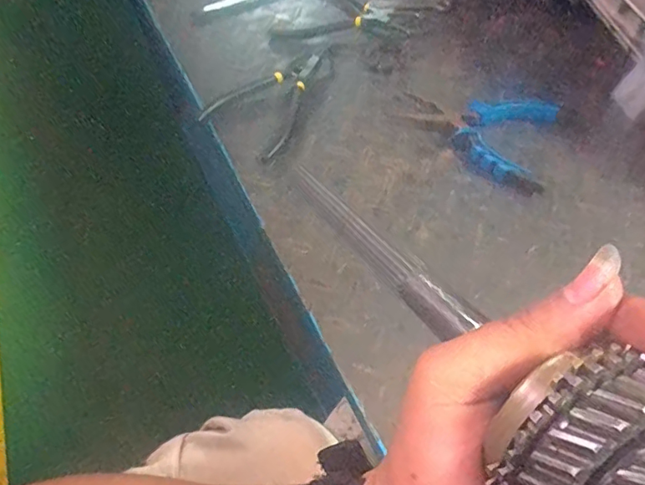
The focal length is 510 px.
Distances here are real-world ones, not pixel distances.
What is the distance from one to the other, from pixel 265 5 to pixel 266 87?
0.142m

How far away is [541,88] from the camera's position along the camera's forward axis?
496 millimetres

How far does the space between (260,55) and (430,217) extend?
26.7 cm

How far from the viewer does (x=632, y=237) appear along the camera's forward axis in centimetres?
40.0

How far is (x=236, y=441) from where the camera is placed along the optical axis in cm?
30.9

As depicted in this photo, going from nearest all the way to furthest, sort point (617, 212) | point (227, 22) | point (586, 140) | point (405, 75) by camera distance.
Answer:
point (617, 212)
point (586, 140)
point (405, 75)
point (227, 22)

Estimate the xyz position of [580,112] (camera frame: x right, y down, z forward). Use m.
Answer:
(0.239, -0.120, 0.476)

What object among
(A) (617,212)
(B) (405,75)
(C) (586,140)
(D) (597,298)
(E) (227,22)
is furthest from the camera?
(E) (227,22)

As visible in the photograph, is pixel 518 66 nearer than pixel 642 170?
No

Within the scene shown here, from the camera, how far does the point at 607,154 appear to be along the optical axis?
0.450 metres

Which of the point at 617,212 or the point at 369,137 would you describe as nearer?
the point at 617,212

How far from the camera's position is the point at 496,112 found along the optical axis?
0.474 metres

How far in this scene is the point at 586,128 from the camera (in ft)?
1.532

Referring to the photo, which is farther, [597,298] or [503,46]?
[503,46]

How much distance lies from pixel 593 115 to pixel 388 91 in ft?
0.623

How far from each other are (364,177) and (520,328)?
0.983 ft

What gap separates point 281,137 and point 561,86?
0.273 m

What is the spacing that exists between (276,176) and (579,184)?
259mm

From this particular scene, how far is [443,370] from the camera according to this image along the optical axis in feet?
0.565

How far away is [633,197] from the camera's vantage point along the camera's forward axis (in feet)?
1.383

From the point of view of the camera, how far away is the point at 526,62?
516 millimetres

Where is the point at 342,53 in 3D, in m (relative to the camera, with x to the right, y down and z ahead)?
(0.021, -0.198, 0.537)

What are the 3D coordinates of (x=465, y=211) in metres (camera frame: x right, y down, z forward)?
(0.120, -0.026, 0.430)
